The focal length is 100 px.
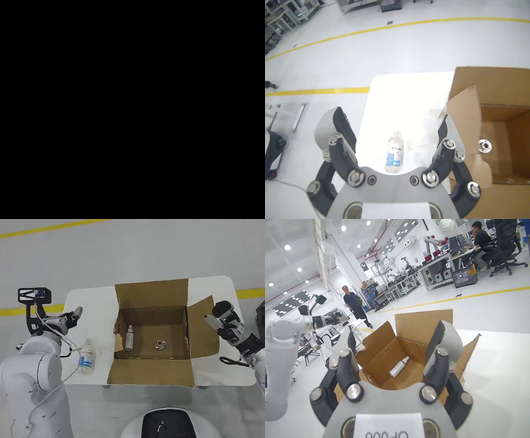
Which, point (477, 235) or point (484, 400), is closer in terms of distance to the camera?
point (484, 400)

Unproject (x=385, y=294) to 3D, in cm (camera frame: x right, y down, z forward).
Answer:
(-47.4, -164.7, 535.1)

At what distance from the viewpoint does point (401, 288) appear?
516.3 cm

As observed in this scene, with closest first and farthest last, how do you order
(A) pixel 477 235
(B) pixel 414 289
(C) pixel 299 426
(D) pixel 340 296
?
(C) pixel 299 426 < (A) pixel 477 235 < (B) pixel 414 289 < (D) pixel 340 296

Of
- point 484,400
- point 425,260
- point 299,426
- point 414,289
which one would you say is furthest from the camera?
point 414,289

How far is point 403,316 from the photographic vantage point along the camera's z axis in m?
0.465

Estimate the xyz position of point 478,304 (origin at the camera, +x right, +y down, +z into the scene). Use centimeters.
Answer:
(141.7, -35.1, 157.4)

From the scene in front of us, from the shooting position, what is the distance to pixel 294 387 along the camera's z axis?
2.676 m

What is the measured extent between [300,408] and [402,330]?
2732 mm

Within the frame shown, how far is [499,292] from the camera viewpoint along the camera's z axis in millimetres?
1514

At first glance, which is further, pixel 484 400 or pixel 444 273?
pixel 444 273

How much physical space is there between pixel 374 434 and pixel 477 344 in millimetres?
529

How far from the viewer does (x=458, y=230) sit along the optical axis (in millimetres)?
4066

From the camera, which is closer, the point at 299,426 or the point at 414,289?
the point at 299,426

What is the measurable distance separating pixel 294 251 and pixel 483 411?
717.6 centimetres

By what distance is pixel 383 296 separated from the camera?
18.154 ft

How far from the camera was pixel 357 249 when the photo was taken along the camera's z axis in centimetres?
629.9

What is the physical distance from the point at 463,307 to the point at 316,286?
27.742 ft

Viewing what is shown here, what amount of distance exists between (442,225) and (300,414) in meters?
8.712

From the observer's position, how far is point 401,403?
57 millimetres

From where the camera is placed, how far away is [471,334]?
473 mm

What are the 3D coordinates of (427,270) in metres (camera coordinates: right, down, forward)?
(1.141, -1.888, 3.306)

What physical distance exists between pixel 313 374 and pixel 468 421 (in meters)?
3.651
